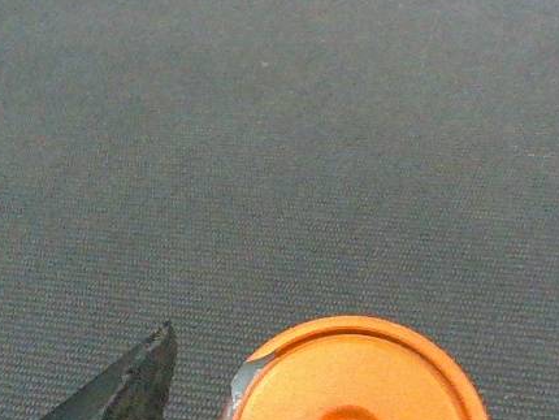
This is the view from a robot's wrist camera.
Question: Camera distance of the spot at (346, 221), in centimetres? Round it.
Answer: 21

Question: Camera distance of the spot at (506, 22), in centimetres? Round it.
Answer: 30

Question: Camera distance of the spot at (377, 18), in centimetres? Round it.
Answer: 31

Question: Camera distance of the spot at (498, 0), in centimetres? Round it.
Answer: 31

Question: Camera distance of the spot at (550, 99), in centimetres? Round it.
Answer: 25

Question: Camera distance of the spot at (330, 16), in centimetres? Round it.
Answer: 32

